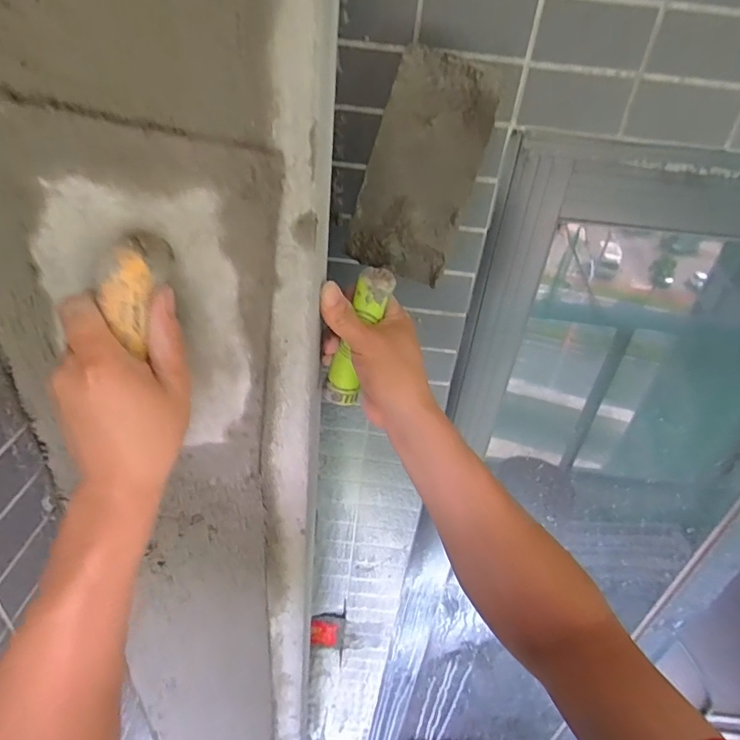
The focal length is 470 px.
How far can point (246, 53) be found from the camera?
0.854 feet

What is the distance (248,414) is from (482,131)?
0.30 metres

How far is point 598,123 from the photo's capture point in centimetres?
43.5

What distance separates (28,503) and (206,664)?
378 mm

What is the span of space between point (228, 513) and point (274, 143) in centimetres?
34.6

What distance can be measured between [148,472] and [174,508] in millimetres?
200

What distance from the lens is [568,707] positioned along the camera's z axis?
34.9cm

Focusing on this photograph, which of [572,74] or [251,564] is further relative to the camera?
[251,564]

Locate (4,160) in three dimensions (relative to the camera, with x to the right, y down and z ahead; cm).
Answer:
(-22.4, -12.8, 28.9)

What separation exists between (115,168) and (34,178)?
5.2 cm

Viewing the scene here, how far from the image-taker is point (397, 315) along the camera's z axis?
1.332 ft

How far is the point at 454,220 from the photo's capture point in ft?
1.36

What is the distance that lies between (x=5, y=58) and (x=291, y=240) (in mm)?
183

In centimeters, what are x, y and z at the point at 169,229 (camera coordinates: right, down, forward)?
(-13.2, -9.3, 31.0)

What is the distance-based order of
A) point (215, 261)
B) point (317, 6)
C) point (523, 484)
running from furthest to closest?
point (523, 484) > point (215, 261) > point (317, 6)

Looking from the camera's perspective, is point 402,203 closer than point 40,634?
No

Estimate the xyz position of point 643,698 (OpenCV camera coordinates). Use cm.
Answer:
(19.3, 23.2, 33.3)

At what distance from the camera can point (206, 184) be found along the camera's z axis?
29.4 centimetres

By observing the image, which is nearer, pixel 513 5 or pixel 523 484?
pixel 513 5

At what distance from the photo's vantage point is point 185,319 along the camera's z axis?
34.8cm

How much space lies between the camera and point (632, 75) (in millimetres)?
408

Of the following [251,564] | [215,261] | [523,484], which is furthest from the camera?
[523,484]

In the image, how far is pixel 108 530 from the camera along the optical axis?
28.5cm
